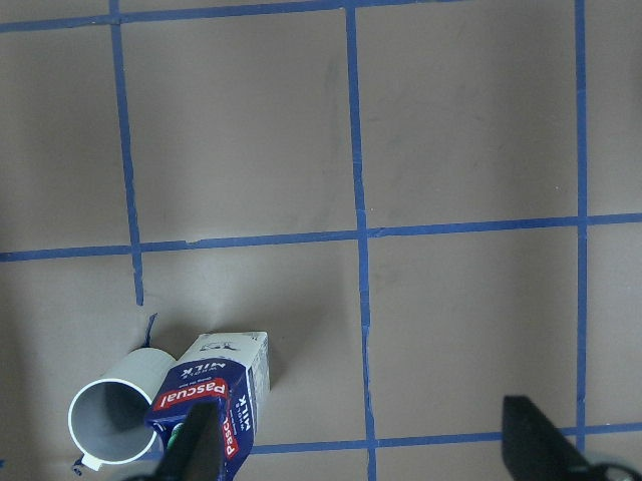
point x=360, y=390 distance to camera	521 mm.
point x=508, y=272 z distance from camera	506 mm.
point x=378, y=352 observed depth	516 mm.
viewer distance to point x=604, y=241	502 mm.
